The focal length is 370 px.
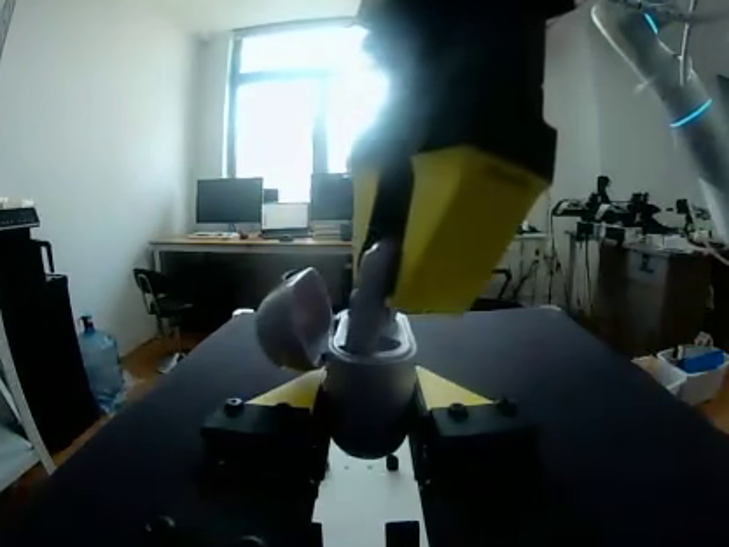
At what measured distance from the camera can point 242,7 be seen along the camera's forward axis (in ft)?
7.461

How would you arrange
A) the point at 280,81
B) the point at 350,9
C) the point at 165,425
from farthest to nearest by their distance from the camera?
1. the point at 280,81
2. the point at 350,9
3. the point at 165,425

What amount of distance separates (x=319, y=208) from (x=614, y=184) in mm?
2392

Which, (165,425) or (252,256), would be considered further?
(252,256)

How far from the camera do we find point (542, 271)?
2.547 metres

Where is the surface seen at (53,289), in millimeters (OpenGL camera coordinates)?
(-1243, -108, -1086)

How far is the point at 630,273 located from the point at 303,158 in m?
2.588

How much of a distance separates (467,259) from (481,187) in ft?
0.054

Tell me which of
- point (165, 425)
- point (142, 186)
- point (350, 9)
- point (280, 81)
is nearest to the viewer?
point (165, 425)

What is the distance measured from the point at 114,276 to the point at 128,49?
1.542 metres

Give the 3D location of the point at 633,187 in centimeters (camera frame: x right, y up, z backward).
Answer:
(223.7, 64.2, -239.7)

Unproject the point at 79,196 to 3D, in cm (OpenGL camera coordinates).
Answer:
(-163.4, 38.4, -160.9)

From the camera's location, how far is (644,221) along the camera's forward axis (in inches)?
63.36

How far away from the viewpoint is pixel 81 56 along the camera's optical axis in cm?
137.1

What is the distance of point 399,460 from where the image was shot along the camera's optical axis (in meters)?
0.303

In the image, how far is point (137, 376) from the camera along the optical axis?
1.799 m

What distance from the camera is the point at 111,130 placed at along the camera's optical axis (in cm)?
180.0

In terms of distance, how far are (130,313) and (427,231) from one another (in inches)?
103.49

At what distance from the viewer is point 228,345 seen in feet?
1.929

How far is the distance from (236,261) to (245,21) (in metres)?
2.084

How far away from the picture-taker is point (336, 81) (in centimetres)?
280.0

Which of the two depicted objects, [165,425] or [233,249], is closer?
[165,425]

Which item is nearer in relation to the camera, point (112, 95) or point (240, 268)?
point (112, 95)
